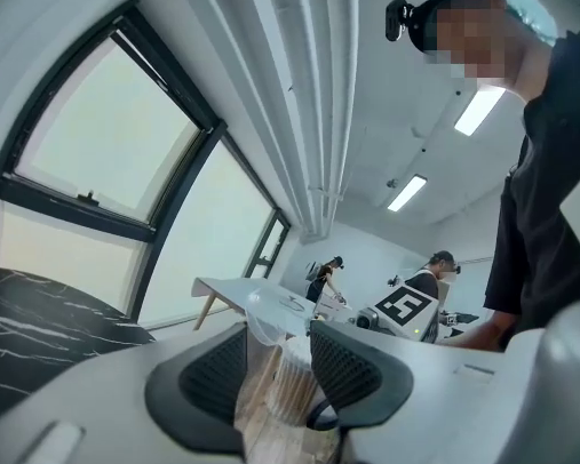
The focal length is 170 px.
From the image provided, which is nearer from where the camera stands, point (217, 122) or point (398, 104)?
point (217, 122)

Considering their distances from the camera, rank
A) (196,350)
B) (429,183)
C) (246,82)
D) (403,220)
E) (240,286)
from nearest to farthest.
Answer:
1. (196,350)
2. (246,82)
3. (240,286)
4. (429,183)
5. (403,220)

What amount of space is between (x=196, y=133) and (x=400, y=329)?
1.351 m

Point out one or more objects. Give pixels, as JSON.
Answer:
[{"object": "lid", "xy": [270, 314]}]

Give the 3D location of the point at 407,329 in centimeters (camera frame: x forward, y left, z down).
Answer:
(14.7, -12.4, 10.1)

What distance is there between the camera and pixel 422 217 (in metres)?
4.009

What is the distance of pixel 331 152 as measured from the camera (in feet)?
4.499

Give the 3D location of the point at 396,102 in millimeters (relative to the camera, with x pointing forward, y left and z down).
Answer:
(1673, -1321, -1600)

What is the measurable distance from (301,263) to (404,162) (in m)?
3.083

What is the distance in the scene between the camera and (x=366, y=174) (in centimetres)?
336.3

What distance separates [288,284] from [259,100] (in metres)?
3.844

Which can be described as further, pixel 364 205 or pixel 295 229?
pixel 364 205

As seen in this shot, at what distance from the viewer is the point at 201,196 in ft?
4.156

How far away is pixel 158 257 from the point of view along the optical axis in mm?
954

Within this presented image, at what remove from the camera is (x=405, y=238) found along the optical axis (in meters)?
4.148

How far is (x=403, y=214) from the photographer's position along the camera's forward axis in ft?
14.088

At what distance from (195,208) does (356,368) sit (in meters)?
1.439

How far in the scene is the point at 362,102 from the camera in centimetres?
190.6
